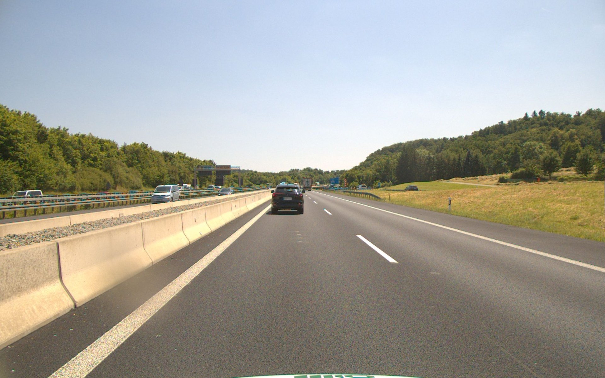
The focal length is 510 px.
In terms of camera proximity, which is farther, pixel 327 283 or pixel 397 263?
pixel 397 263

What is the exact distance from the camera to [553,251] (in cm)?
1237

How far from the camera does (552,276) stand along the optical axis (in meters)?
8.73

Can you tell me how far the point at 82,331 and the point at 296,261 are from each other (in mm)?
5528

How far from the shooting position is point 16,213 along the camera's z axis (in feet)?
118

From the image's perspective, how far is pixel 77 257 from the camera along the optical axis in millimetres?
6767

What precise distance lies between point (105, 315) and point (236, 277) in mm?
2855

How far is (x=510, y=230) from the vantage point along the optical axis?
59.5 feet

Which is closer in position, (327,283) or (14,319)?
(14,319)

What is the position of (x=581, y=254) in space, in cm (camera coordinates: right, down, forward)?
(636, 151, 1183)

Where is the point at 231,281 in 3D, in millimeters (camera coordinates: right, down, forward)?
(-1222, 1467, 8198)

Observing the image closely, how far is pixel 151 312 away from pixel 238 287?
1759mm

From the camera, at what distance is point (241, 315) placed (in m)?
6.00

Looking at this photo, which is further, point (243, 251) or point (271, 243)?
point (271, 243)

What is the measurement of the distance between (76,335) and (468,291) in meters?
5.26

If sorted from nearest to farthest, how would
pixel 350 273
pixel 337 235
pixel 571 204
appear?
pixel 350 273 → pixel 337 235 → pixel 571 204

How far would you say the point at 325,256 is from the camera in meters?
11.1

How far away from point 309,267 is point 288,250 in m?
2.42

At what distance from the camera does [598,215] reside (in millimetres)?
22415

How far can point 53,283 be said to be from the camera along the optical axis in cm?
603

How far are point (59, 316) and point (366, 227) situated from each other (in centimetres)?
1401

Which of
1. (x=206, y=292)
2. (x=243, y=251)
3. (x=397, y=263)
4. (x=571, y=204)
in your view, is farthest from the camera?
(x=571, y=204)

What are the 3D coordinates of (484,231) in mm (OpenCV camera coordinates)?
(6160, 1517, 17671)
